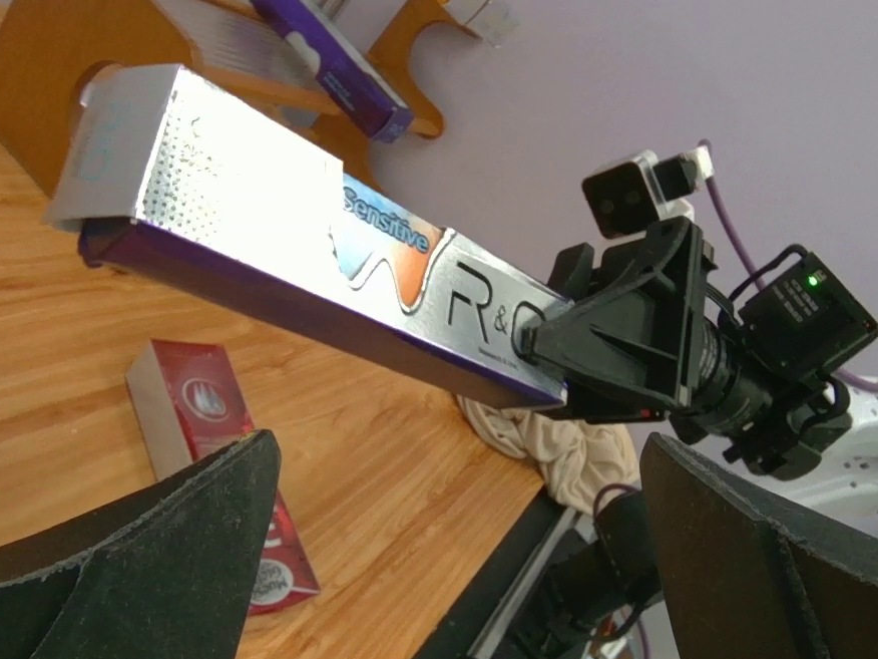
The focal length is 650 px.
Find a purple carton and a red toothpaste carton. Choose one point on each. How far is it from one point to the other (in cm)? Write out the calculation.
Purple carton: pixel (348, 76), depth ≈ 62.3 cm
Red toothpaste carton: pixel (183, 387), depth ≈ 42.2 cm
Difference in the image plane ≈ 30.1 cm
Depth difference = 62.3 - 42.2 = 20.1 cm
Distance = sqrt(difference in the image plane^2 + depth difference^2) = sqrt(30.1^2 + 20.1^2) = 36.2 cm
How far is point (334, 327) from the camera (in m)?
0.22
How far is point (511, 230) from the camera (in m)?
0.88
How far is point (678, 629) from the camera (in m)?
0.12
